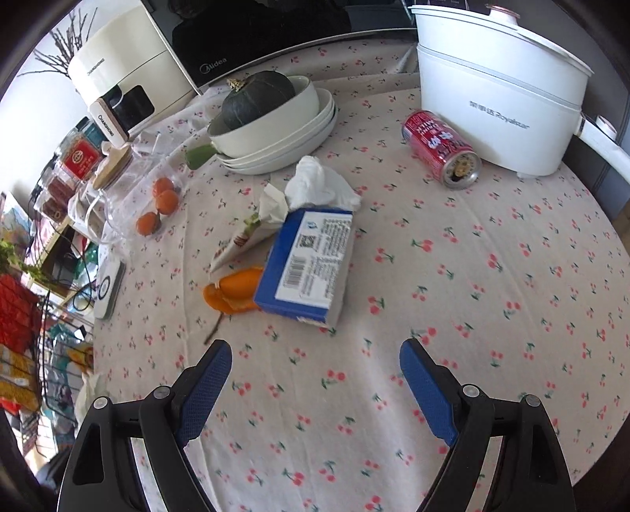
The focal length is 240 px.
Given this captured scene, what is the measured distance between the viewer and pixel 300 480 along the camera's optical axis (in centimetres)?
13.4

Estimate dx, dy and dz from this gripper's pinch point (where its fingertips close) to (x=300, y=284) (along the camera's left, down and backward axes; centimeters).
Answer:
(1.2, -3.1, -3.6)

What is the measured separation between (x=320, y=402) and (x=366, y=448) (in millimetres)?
49

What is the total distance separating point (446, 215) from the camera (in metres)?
0.191

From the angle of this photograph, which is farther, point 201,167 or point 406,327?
point 201,167

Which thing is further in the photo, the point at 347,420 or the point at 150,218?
the point at 150,218

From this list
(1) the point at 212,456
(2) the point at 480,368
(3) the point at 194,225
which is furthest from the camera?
(3) the point at 194,225

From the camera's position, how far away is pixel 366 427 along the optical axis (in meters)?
0.144

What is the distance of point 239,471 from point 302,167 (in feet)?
0.874

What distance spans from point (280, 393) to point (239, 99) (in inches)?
11.98

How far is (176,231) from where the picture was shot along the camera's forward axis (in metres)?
0.286

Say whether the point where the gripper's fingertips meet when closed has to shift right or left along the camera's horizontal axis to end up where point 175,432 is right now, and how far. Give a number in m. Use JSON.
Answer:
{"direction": "left", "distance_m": 0.044}

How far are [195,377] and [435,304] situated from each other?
157 millimetres

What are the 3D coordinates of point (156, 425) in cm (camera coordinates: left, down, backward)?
(4.7, 4.4, -5.0)

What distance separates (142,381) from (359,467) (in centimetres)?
23.8

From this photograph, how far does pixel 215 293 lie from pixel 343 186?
0.148m

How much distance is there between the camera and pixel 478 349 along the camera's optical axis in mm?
137

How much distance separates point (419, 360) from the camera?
90 mm

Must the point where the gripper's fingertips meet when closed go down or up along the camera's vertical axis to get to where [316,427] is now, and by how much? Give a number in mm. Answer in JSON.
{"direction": "down", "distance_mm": 73}

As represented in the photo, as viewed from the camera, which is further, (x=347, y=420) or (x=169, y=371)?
(x=169, y=371)

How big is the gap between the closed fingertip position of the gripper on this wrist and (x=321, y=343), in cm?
5.3

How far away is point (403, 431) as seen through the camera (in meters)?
0.127

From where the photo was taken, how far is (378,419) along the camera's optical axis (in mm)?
143

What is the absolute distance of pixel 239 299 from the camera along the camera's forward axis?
0.200 m

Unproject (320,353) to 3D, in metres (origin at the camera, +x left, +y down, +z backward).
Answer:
(-0.003, 0.057, -0.177)

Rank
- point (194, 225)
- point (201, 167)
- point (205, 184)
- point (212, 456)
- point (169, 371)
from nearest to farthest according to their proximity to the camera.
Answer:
point (212, 456)
point (169, 371)
point (194, 225)
point (205, 184)
point (201, 167)

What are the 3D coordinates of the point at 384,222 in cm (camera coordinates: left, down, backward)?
(-5.9, -4.7, -20.2)
